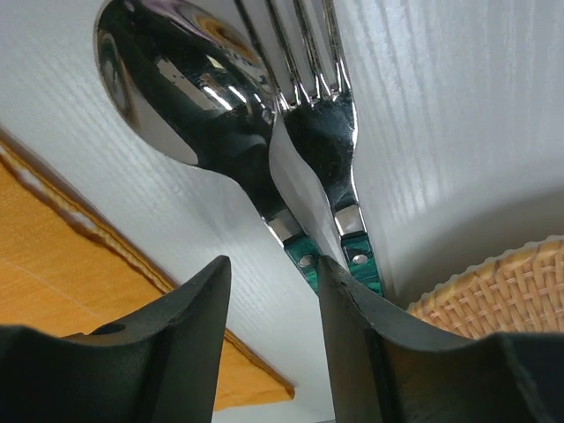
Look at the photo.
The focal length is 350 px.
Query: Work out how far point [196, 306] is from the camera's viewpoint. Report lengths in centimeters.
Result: About 9.0 centimeters.
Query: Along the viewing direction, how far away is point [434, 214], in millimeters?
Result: About 145 millimeters from the camera.
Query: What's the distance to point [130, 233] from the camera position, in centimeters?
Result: The depth is 14.9 centimeters.
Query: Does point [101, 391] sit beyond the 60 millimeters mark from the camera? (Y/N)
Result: N
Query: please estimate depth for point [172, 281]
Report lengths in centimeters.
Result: It's roughly 17.3 centimeters from the lens.
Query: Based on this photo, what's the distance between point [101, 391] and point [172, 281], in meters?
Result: Looks like 0.128 meters.
